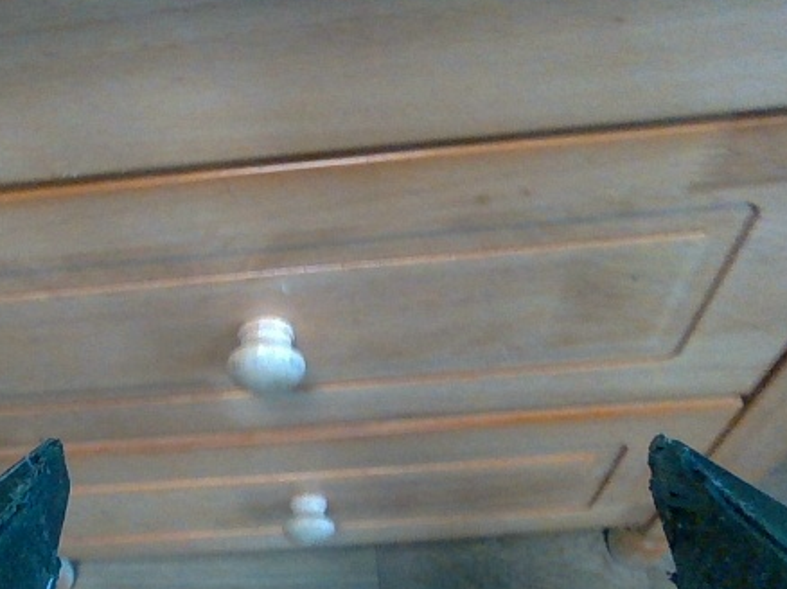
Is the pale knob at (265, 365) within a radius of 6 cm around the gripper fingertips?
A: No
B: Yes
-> A
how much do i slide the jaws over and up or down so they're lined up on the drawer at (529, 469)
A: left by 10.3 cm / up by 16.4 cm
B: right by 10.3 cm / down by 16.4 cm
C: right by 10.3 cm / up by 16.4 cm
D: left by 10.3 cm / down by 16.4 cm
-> B
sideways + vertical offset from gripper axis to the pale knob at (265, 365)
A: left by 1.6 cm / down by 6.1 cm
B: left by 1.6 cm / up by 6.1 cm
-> A
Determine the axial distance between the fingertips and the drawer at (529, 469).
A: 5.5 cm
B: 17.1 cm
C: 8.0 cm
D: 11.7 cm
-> B
